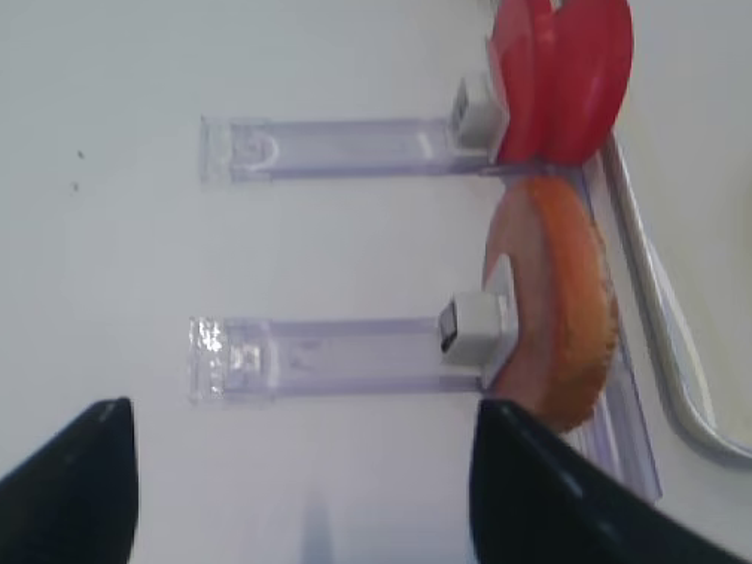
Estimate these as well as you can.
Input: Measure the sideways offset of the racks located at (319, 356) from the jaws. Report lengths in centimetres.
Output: 1.0 centimetres right.
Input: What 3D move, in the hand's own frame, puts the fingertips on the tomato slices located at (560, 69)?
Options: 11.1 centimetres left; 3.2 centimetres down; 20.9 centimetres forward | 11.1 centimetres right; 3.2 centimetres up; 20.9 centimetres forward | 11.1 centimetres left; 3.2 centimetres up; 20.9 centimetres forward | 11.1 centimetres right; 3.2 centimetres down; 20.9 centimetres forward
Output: 11.1 centimetres right; 3.2 centimetres up; 20.9 centimetres forward
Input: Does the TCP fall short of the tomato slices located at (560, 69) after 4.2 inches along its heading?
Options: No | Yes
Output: Yes
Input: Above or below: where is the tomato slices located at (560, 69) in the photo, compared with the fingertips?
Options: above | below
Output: above
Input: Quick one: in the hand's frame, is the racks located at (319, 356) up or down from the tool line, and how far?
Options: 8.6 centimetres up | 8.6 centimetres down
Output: 8.6 centimetres down
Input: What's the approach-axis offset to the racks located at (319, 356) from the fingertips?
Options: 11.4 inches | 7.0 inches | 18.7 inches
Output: 7.0 inches
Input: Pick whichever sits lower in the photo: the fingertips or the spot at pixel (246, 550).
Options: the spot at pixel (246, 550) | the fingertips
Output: the spot at pixel (246, 550)
